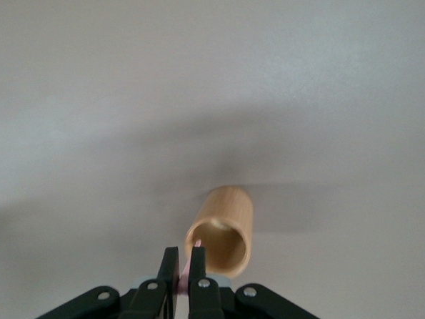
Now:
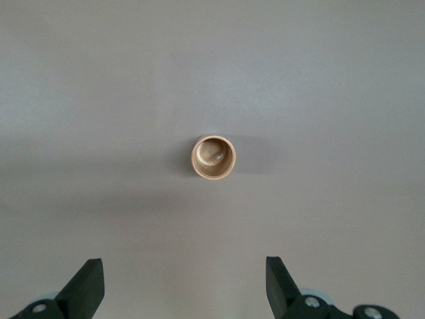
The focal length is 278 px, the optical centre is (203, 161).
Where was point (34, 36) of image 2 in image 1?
out of view
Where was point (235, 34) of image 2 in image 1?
[231, 46]
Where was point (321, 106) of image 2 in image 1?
[385, 126]
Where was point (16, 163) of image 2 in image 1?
[16, 244]
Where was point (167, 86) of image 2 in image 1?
[154, 136]
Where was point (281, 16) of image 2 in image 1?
[296, 1]
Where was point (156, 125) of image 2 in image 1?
[151, 186]
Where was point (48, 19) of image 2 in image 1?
[6, 82]
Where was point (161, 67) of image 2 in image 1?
[142, 113]
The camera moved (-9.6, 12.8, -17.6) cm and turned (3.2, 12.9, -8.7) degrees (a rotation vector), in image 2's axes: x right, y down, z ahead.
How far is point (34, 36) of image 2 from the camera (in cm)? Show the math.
In image 1: out of view, so can't triangulate
Estimated depth ≈ 58.6 cm
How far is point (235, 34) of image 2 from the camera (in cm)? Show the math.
In image 1: (231, 46)
Lens distortion: small
Corrected for the turn = (231, 46) rotated by (-3.2, -12.9, 8.7) degrees = (184, 65)
Parallax in x = 184 − 235 = -51 px
Pixels from centre = 184 − 203 = -19 px
Depth = (focal length × move right − pixels from centre × move ahead) / parallax = (278 × (-9.6) − (-19) × (-17.6)) / (-51) = (-2668.8 − 334.4) / (-51) = -3003.2 / (-51) = 58.9 cm
